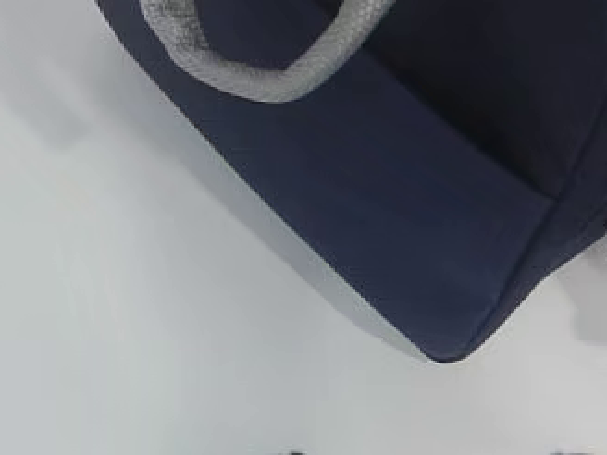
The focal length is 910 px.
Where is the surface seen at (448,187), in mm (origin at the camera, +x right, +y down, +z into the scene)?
(45, -13, 283)

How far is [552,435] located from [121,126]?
0.22m

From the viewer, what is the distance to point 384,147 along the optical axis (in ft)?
0.96

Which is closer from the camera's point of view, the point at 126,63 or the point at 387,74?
the point at 387,74

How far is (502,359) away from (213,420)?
11.7 cm

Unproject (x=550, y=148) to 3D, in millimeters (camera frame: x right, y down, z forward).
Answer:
(68, -22, 246)

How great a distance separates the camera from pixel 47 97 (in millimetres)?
406

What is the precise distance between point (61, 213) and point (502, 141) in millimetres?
195

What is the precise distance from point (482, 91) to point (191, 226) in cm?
16.4

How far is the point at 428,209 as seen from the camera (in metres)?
0.29

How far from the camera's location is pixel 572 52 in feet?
0.72

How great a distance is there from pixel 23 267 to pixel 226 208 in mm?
81

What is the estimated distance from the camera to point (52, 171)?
388 mm

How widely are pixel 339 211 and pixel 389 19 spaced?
0.09 meters

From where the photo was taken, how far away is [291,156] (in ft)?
1.10

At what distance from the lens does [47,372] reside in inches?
13.58

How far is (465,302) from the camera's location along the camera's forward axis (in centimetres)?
31.4

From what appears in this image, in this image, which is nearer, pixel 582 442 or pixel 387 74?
pixel 387 74

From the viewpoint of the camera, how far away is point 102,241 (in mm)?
374

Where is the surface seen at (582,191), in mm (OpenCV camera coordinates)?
(81, -11, 259)
